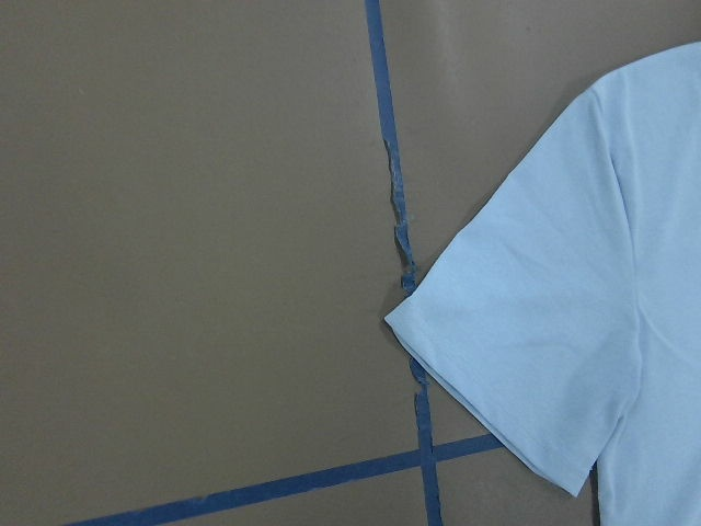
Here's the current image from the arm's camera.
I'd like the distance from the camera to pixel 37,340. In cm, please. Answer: 26.6 centimetres
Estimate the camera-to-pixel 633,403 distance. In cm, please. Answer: 36.4 centimetres
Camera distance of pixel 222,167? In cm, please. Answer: 30.2 centimetres
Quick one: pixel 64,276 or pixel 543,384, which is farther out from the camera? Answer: Pixel 543,384
